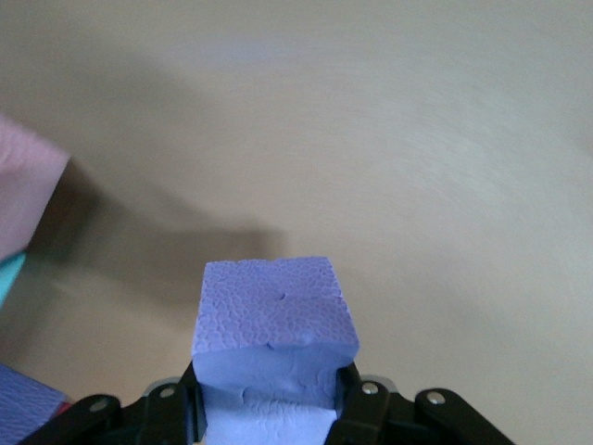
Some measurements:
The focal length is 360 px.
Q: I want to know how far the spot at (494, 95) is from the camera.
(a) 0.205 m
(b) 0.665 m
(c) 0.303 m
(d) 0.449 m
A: a
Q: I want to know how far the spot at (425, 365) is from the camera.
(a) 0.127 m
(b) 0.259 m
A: b
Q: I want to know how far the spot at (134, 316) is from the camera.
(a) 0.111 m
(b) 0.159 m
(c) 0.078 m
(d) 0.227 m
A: d
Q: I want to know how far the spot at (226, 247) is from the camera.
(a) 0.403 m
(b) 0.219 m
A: b
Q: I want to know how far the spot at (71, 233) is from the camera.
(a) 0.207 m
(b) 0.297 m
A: a
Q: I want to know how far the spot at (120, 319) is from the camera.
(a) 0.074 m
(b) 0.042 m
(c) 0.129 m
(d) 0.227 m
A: d
